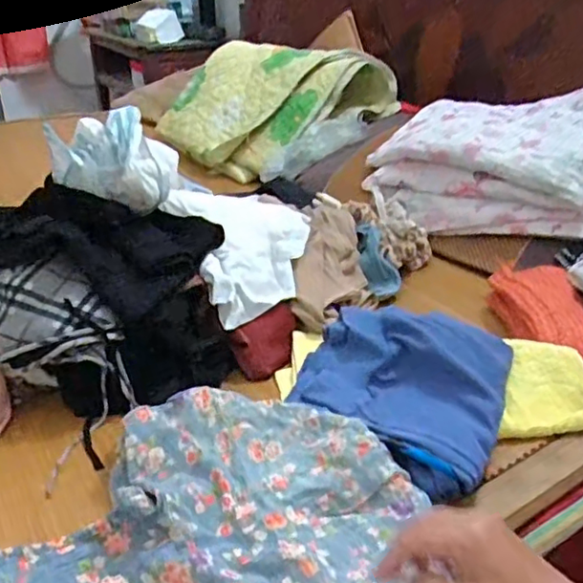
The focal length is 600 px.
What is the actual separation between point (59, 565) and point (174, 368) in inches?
9.66

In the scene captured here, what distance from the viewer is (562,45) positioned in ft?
4.17

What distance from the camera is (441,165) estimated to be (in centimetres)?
103.7

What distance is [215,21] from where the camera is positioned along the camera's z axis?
2495mm

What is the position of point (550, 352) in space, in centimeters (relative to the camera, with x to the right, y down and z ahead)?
(30.0, 7.0, 69.4)

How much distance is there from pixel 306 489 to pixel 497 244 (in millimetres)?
615

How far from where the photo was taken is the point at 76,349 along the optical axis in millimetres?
648

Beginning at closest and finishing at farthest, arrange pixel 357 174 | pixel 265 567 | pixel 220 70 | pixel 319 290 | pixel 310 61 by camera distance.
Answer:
1. pixel 265 567
2. pixel 319 290
3. pixel 357 174
4. pixel 310 61
5. pixel 220 70

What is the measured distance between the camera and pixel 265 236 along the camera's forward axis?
83.8 cm

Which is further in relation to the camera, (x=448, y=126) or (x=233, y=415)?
(x=448, y=126)

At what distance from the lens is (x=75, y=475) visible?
592mm

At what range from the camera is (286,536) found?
0.50 metres

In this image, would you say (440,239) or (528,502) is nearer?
(528,502)

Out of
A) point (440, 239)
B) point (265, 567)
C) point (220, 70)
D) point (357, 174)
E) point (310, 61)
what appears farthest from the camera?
point (220, 70)

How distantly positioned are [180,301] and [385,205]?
51.0 centimetres

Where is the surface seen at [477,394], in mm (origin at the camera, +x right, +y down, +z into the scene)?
(195, 108, 628)

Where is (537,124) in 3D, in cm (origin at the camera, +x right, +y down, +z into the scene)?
(42.6, -28.9, 103.7)

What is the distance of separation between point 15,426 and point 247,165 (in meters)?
0.90

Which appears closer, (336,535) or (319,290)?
(336,535)

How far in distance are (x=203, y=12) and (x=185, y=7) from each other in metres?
0.07

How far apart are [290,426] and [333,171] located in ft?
2.45

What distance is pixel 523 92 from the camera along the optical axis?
4.563ft

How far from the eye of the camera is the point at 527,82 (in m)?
1.38
